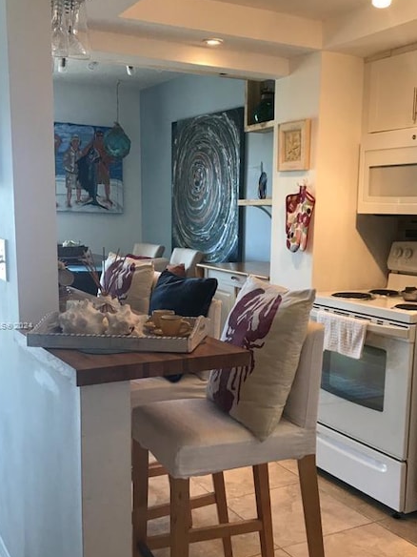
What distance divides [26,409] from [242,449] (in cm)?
67

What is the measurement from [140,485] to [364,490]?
4.49 feet

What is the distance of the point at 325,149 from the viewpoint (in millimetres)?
3315

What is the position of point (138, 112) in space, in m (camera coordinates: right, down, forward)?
(-0.69, -1.64, 6.48)

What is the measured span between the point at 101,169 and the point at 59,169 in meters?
0.41

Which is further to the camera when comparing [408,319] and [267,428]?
[408,319]

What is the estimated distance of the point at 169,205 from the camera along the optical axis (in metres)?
5.91

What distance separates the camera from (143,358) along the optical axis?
1.50 metres

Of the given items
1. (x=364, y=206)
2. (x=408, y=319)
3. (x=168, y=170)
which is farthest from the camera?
(x=168, y=170)

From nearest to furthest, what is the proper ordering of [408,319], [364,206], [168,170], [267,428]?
[267,428]
[408,319]
[364,206]
[168,170]

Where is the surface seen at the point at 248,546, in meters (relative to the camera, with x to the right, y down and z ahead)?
(0.16, 1.09, 2.52)

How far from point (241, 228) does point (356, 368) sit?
2.04m

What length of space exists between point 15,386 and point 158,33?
1.84m

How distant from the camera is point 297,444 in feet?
5.93

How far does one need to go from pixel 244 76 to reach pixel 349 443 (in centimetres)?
200

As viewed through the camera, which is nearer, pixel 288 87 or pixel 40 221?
pixel 40 221

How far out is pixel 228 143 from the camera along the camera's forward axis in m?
4.91

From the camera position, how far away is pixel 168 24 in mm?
2889

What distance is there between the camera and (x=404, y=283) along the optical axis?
344 centimetres

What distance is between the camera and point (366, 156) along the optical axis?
3.35m

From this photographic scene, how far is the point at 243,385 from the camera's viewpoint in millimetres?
1793

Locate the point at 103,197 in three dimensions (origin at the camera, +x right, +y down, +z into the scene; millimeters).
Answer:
(-1022, -776, 6301)

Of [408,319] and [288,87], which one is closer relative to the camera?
[408,319]
